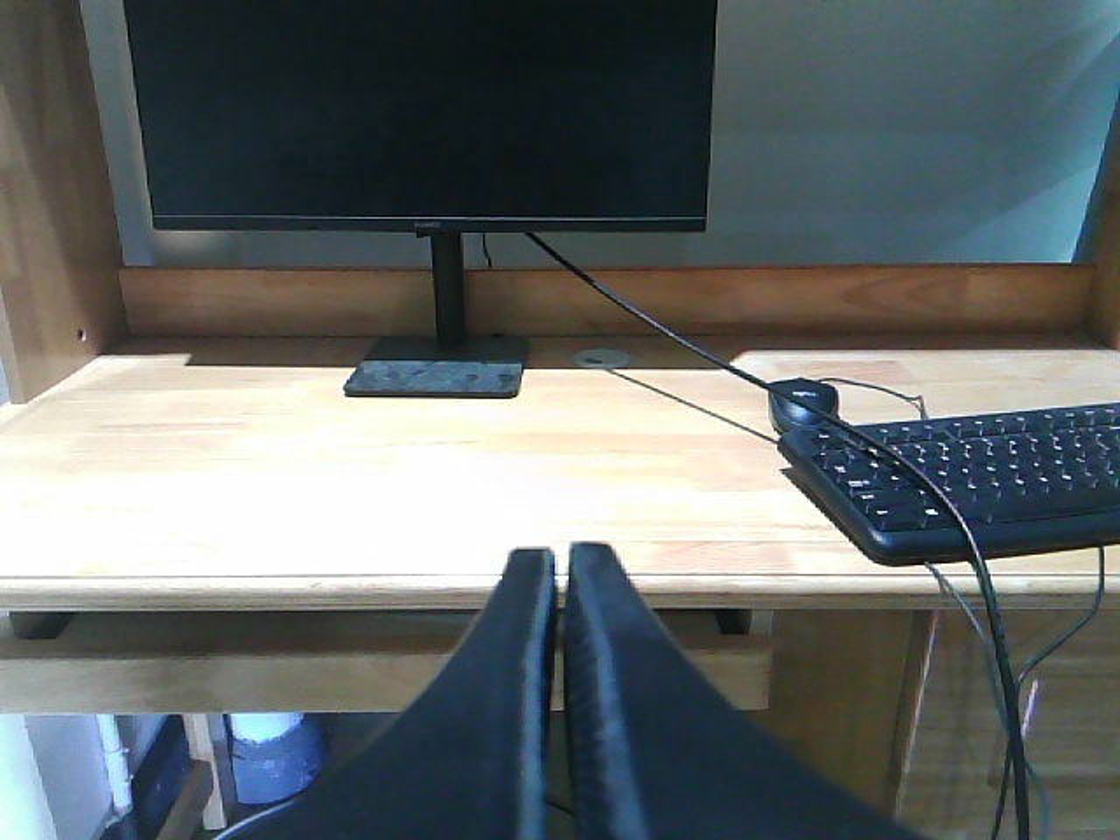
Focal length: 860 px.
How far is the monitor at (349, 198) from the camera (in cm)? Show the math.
Real span ≈ 53.6 cm
Opposite edges: (147, 198), (706, 198)
Span in pixels = 706 − 147 = 559 px
Distance from the camera = focal length × real span / span in pixels = 860 × 53.6 / 559 = 82.5 cm
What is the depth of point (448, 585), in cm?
56.1
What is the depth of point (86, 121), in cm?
95.0
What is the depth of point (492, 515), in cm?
64.0
